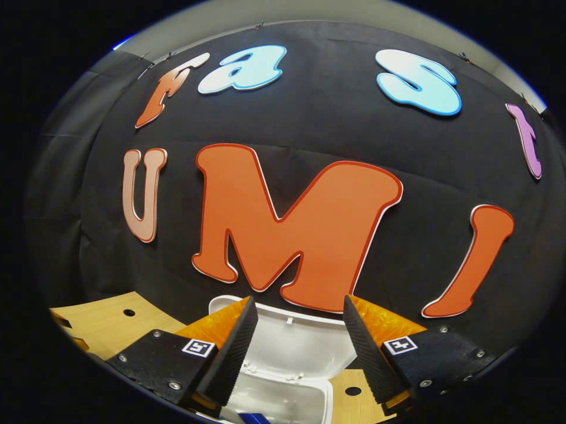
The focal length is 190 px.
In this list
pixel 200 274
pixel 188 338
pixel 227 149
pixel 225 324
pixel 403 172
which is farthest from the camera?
pixel 200 274

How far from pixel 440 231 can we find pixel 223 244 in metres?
0.366

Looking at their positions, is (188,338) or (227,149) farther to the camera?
(227,149)

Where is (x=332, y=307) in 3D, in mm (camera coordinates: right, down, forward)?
(84, 190, 282)

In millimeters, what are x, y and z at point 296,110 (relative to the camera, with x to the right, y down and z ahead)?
(19, -183, 257)

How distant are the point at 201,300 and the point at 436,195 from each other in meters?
0.545

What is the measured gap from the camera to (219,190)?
0.987 feet

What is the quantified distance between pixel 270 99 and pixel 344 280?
0.362m

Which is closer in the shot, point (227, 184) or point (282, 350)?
point (282, 350)

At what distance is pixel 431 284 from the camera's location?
0.762 ft

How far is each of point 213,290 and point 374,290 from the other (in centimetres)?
32.6

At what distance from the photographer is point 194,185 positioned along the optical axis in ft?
1.059

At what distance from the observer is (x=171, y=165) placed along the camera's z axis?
0.337 metres

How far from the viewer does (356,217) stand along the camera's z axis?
0.825ft

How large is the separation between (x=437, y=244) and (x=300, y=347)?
10.44 inches

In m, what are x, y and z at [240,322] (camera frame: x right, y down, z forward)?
(-0.029, 0.080, 0.099)

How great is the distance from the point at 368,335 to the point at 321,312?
10.15 inches

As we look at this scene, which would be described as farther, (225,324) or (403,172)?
(403,172)

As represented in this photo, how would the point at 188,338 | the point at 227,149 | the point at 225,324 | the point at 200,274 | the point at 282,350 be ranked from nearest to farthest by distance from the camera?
1. the point at 188,338
2. the point at 225,324
3. the point at 282,350
4. the point at 227,149
5. the point at 200,274

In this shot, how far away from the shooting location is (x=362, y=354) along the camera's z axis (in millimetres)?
69

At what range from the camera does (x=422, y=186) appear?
21.9cm

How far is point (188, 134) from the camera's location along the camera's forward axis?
0.319m

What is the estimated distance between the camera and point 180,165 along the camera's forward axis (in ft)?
1.080
